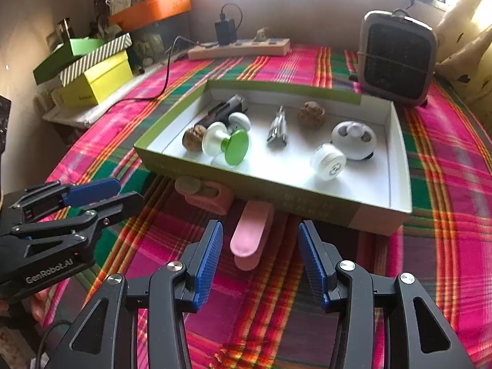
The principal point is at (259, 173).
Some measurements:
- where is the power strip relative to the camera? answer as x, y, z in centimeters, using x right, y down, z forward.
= (3.5, -27.7, 40.0)
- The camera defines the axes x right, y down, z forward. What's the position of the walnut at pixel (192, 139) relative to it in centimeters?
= (-6.4, -3.3, 19.7)
